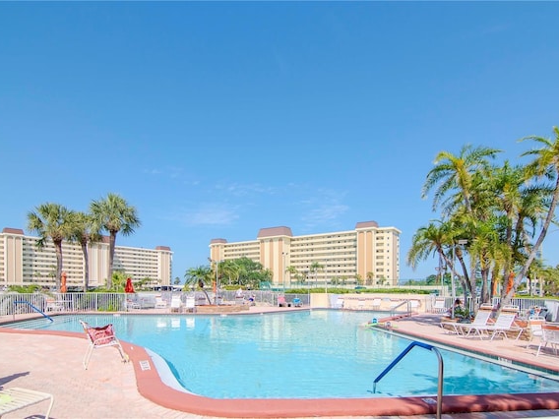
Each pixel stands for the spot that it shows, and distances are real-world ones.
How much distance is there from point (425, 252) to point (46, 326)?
1539 centimetres

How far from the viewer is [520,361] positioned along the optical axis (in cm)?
808

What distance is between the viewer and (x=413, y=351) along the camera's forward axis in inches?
419

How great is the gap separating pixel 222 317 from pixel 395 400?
1602cm

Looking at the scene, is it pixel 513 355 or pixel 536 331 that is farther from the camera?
pixel 536 331

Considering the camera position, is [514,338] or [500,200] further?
[500,200]

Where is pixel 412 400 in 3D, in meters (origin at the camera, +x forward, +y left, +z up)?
(4.79, -1.62, -2.33)

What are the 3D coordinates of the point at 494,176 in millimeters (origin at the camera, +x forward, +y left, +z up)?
(13792, -7557, 1154)

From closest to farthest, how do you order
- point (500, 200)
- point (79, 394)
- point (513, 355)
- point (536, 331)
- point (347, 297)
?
point (79, 394), point (513, 355), point (536, 331), point (500, 200), point (347, 297)

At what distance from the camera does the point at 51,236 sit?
28365 mm

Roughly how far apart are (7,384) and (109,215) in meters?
24.1

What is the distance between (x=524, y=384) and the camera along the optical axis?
7.09 m

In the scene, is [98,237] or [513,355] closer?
[513,355]

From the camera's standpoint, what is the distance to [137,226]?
29.7m

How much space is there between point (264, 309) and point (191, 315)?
4710 mm

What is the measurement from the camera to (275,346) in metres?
11.7

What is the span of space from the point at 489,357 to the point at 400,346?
114 inches

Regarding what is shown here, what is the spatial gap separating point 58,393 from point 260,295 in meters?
23.2

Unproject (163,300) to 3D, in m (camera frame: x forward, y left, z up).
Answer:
(23.68, 6.87, -5.42)

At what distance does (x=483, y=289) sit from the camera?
13774mm

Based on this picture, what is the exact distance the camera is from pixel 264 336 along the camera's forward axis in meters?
13.7

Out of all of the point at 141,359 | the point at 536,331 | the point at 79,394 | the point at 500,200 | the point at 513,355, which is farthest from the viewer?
the point at 500,200

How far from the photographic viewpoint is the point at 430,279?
47839 millimetres
